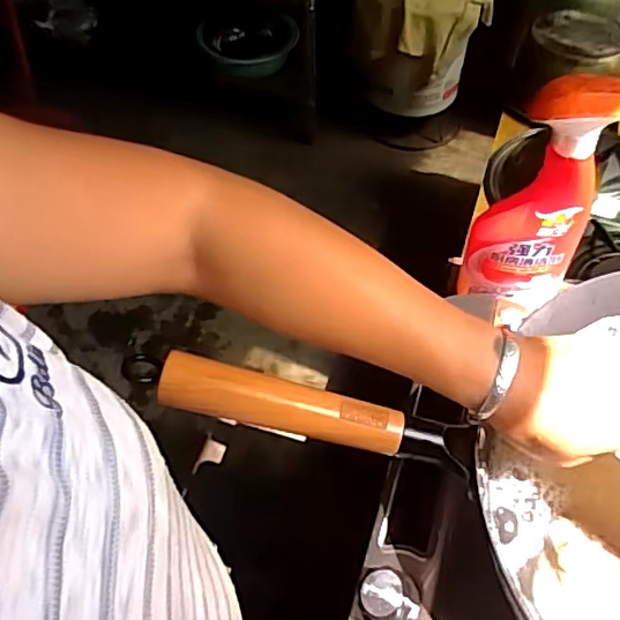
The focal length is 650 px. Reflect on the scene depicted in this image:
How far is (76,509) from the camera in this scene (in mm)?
232

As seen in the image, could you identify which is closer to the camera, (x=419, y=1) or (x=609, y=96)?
(x=609, y=96)

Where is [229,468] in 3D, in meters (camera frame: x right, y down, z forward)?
(-0.171, 0.335, 1.392)

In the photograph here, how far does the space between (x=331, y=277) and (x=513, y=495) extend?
0.665 ft

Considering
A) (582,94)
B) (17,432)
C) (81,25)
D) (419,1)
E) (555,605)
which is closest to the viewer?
(17,432)

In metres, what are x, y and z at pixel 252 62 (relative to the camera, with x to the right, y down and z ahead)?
(-0.167, -0.718, 1.860)

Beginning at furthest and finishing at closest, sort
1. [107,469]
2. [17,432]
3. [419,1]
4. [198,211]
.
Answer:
[419,1] → [198,211] → [107,469] → [17,432]

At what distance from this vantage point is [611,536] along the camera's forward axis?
426 mm

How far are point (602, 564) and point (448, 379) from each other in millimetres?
169

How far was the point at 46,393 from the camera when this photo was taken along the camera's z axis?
243 mm

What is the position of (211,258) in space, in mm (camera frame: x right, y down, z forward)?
(-54, -29, 355)

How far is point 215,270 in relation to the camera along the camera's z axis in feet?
1.180

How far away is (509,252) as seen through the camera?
58.5 centimetres

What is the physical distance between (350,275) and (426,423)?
11.5cm

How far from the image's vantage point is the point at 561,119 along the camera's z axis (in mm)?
471

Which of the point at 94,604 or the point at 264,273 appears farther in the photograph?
the point at 264,273

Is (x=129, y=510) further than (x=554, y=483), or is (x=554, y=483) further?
(x=554, y=483)

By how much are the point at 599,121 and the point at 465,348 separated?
0.226 meters

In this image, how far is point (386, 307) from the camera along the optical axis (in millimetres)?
365

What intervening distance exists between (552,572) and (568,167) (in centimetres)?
30.0

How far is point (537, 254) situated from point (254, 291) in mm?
323

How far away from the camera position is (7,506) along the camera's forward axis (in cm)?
21.1

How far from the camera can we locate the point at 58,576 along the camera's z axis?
0.221 m
